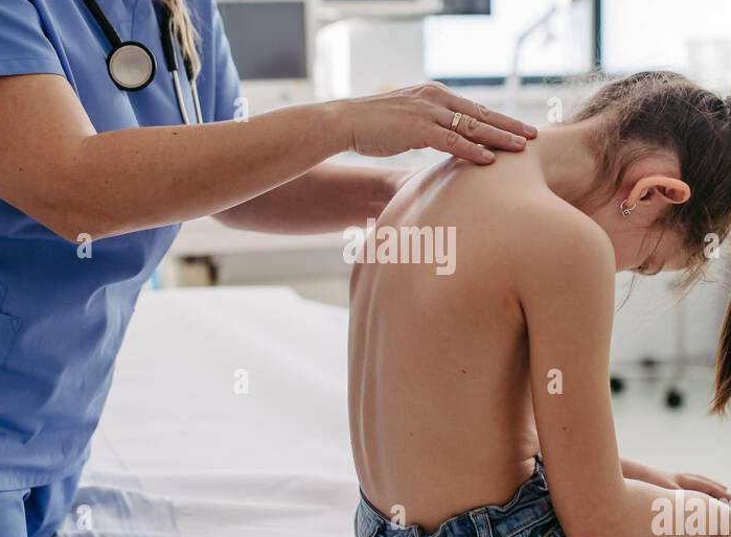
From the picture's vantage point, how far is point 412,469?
1010mm

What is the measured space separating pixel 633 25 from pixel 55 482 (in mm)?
4079

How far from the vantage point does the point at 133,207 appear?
929 mm

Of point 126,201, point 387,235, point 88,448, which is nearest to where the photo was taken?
point 126,201

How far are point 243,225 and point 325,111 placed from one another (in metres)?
0.53

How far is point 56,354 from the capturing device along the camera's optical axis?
113cm

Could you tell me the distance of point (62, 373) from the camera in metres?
1.15

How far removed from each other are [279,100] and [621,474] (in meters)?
2.53

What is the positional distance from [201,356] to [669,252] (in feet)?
3.84

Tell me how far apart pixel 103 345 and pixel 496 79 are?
3683 mm

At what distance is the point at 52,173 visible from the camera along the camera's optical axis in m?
0.92

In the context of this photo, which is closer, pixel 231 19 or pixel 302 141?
pixel 302 141

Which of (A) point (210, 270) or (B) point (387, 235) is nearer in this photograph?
(B) point (387, 235)

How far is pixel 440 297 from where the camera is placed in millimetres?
975

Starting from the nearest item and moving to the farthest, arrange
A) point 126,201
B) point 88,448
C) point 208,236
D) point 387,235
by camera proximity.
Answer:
point 126,201, point 387,235, point 88,448, point 208,236

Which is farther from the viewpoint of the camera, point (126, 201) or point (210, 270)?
point (210, 270)

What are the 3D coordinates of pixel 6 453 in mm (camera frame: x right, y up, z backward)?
(-365, -189, -1100)

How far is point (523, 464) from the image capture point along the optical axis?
104 cm

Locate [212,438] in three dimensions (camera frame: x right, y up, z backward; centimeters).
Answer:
(-24, -27, -169)

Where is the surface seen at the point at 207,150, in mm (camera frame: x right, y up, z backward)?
(-136, 101, -933)

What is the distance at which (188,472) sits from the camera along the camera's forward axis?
154 centimetres

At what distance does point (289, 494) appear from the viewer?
1.45 meters

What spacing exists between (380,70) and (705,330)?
1742 mm
